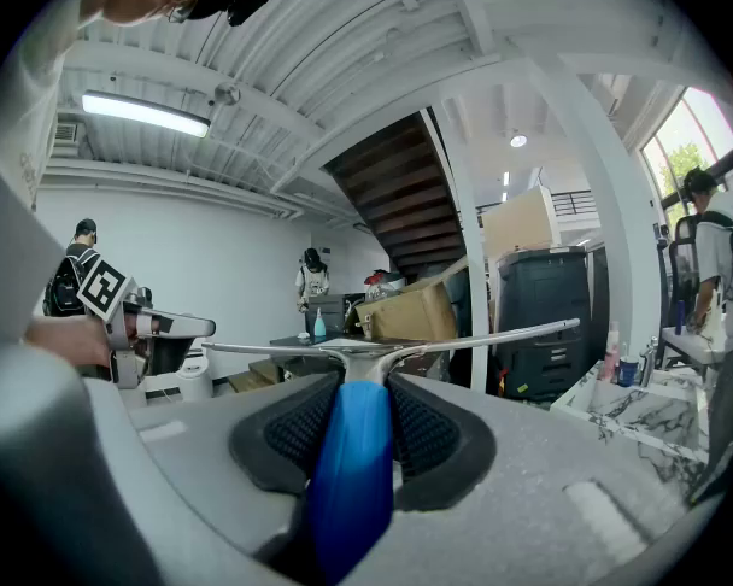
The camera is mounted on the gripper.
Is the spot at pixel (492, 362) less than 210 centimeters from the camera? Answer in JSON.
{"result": true}

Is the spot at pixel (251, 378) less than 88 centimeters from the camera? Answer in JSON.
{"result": false}

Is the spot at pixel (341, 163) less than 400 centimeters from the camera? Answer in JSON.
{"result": true}

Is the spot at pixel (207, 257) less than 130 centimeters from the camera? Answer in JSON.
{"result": false}

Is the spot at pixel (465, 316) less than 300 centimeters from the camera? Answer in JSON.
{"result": true}

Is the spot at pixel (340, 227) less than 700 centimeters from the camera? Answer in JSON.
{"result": true}

